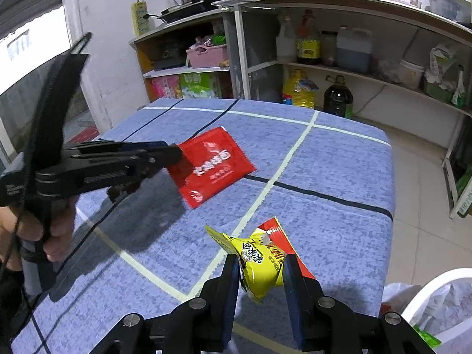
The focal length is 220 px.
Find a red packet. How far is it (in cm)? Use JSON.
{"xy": [210, 166], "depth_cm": 23.3}
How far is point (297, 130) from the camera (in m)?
0.323
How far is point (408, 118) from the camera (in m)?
0.897
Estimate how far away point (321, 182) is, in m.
0.240
